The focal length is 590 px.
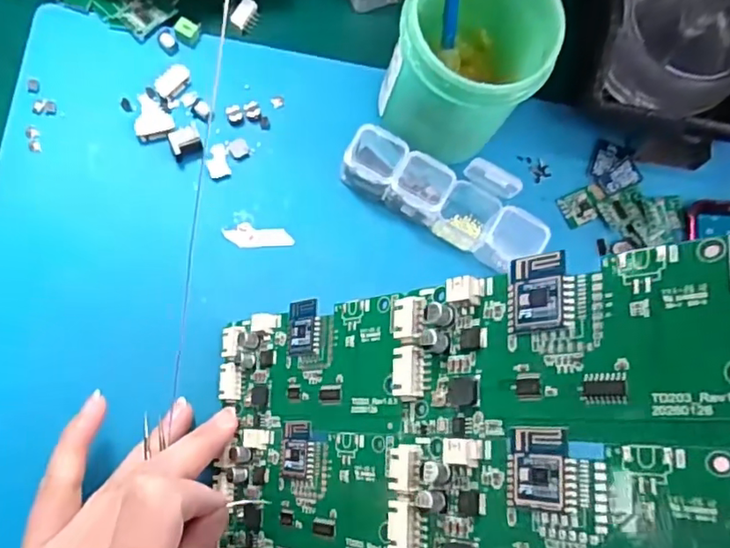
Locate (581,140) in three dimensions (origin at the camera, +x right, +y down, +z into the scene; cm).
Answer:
(10.8, -6.5, 32.4)

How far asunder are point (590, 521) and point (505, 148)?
20.8cm

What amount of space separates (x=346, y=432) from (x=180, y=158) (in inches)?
6.16

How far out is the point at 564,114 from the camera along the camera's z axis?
0.324 metres

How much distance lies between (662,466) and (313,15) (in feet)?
0.905

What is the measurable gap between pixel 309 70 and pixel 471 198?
0.337 ft

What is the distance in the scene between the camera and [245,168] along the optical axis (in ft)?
0.939

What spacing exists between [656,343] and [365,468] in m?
0.097

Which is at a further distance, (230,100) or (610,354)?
(230,100)

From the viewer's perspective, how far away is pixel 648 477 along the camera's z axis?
13.8 centimetres

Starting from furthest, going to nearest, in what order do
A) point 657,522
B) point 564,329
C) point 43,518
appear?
1. point 43,518
2. point 564,329
3. point 657,522

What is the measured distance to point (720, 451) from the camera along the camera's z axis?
13.1 centimetres

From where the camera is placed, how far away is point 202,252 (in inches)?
10.70

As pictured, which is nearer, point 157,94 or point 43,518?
point 43,518

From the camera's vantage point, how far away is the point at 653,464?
138mm

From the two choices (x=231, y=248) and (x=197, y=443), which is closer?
(x=197, y=443)

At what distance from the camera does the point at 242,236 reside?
0.908ft

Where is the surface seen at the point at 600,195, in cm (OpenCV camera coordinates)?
(11.6, -3.7, 31.6)

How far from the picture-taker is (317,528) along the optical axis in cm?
19.9

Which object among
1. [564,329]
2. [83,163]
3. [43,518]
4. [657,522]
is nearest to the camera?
[657,522]

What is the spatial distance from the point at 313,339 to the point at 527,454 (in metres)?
0.094

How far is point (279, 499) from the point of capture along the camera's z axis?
8.50 inches

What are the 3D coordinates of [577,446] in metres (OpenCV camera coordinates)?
(0.053, 0.044, 0.150)
